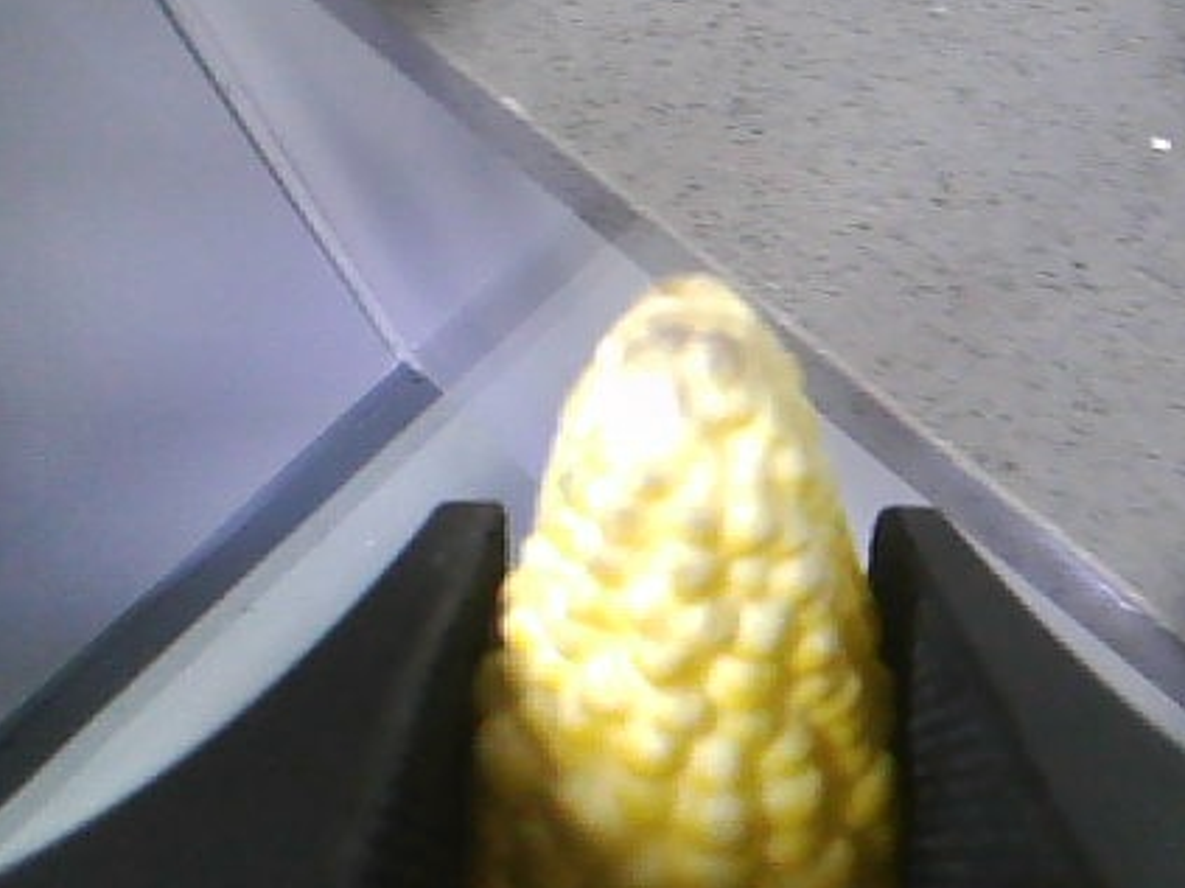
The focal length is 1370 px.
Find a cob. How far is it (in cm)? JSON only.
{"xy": [684, 768], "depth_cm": 9.0}
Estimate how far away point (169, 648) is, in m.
1.216
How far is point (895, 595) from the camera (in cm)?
10.4
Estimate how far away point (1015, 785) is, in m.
0.077
